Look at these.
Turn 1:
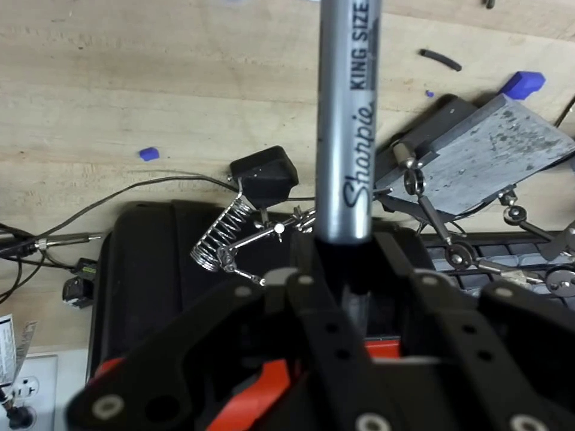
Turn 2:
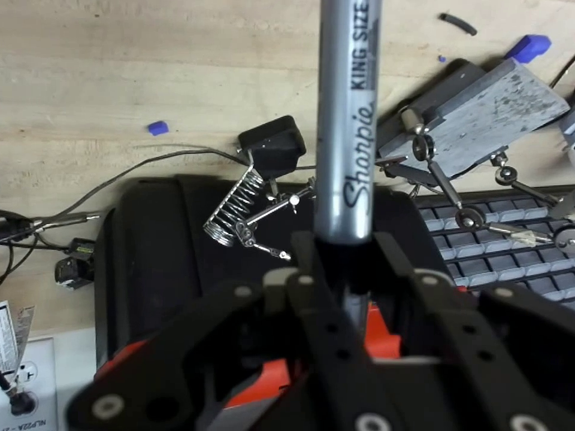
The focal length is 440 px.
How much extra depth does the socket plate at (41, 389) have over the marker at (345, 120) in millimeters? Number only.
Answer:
417
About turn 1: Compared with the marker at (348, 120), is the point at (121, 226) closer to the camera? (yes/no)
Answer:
No
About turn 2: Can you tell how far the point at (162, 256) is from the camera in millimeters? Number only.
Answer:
388
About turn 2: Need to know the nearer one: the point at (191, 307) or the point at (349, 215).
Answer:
point at (191, 307)
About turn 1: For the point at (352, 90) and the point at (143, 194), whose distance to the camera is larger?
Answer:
point at (143, 194)
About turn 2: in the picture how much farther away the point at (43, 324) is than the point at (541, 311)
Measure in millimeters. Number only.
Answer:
459
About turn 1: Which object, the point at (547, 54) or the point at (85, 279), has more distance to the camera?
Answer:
point at (85, 279)
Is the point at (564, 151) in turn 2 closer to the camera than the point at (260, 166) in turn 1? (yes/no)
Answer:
No
